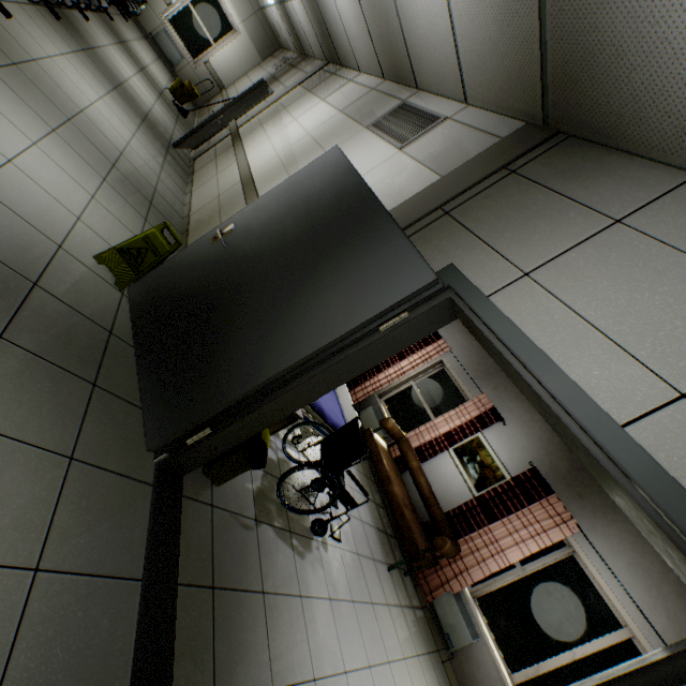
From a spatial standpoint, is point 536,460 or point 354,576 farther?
point 536,460

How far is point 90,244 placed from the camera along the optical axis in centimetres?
274

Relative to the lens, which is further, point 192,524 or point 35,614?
point 192,524

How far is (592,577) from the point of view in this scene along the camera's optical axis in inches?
185

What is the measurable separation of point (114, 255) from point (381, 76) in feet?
13.3

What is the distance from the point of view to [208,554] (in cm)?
216

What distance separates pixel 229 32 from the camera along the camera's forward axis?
34.1 ft

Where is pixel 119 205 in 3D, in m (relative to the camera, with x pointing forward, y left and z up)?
(3.48, 2.27, 1.40)

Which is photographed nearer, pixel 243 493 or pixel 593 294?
pixel 593 294

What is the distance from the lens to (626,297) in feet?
4.75

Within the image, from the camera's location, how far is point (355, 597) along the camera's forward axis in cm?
354

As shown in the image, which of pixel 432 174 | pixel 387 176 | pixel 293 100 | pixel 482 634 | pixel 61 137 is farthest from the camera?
pixel 293 100

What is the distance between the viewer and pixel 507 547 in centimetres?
505

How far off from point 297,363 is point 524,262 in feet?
4.42

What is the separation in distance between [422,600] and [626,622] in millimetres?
2536

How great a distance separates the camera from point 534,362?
1.44 meters

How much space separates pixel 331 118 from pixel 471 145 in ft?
8.68

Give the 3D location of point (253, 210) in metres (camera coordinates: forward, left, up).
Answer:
(2.61, 0.68, 1.01)

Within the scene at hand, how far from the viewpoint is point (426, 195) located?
8.20 feet

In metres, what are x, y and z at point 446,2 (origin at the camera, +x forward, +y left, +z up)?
(2.56, -0.77, 2.54)

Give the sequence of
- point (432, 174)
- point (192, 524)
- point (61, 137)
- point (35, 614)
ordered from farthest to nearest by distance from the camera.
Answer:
point (61, 137), point (432, 174), point (192, 524), point (35, 614)

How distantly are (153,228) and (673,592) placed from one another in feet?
22.9

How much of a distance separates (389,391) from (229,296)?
5878 mm
